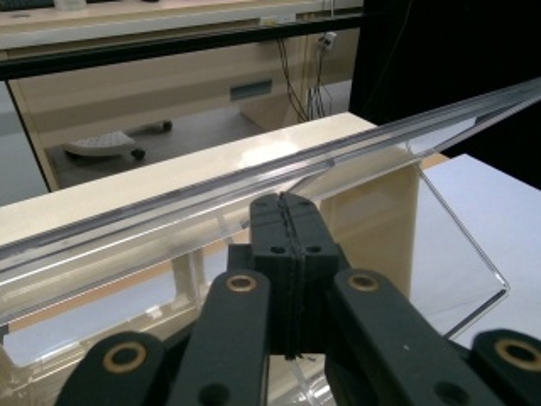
Question: camera to the point at (66,349) distance pls
Answer in centimeters. No need to be exact. Just the number.
Answer: 23

Question: So how far is the point at (366,323) from the point at (27,32) in centimeters? No need to be exact. Just the number.
Answer: 138

Question: Please determine whether the point at (384,83) is closer to the camera than the point at (325,334). (yes/no)
Answer: No

Question: Which one is less deep in the scene, the point at (51,132) or the point at (254,259)?
Answer: point at (254,259)

Question: I want to know how far the point at (366,323) is from the camera. Answer in centimeters. No need to be exact. Just the number.
Answer: 6

